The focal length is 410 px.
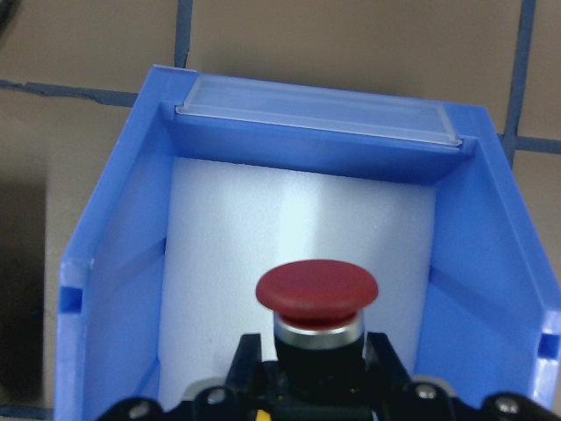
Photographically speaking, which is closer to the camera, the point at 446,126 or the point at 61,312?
the point at 61,312

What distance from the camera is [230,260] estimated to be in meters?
0.270

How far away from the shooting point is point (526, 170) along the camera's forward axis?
0.297 m

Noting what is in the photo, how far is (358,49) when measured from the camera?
0.941 ft

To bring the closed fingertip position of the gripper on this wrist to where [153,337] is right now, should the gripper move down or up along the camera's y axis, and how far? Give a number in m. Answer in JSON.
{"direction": "down", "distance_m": 0.023}

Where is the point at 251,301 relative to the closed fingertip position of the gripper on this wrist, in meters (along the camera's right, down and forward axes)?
(-0.033, 0.003, 0.113)

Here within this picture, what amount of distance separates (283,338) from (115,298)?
0.090 metres

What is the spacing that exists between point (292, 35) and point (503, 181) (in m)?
0.171

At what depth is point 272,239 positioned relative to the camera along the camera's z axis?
269mm

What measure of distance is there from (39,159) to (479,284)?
29.5 centimetres

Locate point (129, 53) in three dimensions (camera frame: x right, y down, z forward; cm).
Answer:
(-10.7, -11.0, 28.4)

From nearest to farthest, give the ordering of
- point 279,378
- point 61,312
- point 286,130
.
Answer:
point 279,378, point 61,312, point 286,130

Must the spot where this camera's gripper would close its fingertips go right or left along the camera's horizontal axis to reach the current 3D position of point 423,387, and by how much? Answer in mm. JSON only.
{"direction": "right", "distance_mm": 28}

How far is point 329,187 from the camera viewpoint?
26.7 cm

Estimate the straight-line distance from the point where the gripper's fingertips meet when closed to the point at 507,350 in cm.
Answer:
9.4

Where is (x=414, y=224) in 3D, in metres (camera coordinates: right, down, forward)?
(0.087, 0.009, 0.269)

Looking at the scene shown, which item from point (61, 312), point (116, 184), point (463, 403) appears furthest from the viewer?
point (116, 184)

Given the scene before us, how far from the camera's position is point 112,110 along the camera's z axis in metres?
0.287

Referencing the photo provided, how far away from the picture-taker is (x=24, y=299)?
0.980 ft

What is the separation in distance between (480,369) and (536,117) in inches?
7.59

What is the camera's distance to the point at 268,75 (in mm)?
287

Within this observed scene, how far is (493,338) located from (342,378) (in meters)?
0.102

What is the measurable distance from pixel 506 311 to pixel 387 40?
0.195 m

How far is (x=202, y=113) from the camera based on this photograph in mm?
221

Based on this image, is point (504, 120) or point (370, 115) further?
point (504, 120)

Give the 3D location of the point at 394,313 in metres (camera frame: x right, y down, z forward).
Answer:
(0.076, 0.069, 0.275)
